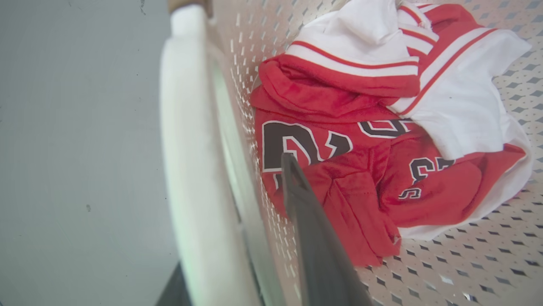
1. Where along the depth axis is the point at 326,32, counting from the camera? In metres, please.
Roughly 0.181 metres
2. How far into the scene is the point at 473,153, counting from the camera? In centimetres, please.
Roughly 18.4 centimetres
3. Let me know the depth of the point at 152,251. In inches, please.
Roughly 15.7 inches
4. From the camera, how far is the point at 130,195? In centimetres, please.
Roughly 39.9 centimetres
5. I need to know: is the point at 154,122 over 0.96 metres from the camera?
No
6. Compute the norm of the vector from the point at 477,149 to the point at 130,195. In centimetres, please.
Roughly 51.8 centimetres
